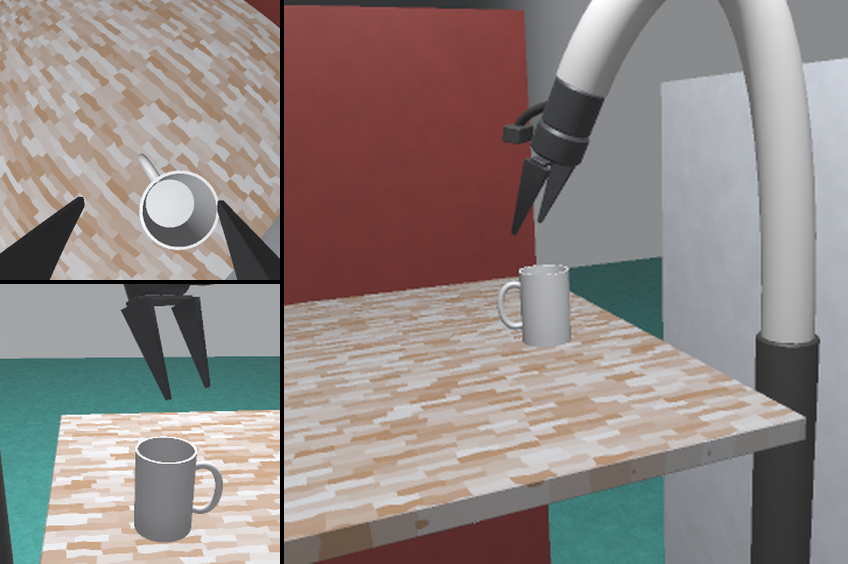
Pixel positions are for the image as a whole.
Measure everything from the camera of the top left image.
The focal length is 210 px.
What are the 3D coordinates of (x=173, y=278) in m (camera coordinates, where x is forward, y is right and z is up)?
(0.265, 0.046, -0.213)

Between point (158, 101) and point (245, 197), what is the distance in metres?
0.211

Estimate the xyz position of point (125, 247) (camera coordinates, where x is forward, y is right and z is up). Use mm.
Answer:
(282, -26, -161)

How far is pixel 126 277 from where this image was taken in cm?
27.0

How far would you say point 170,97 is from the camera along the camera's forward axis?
0.335 meters

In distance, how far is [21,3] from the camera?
43.7cm

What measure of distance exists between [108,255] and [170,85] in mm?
293

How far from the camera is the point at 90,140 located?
325mm

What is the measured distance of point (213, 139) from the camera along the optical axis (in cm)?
31.4

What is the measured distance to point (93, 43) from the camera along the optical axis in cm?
37.3

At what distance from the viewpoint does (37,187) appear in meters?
0.312

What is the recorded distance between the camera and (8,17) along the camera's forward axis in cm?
42.5

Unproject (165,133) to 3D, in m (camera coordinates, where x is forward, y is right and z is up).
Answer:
(0.321, 0.040, 0.011)

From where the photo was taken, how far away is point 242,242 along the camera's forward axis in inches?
2.74
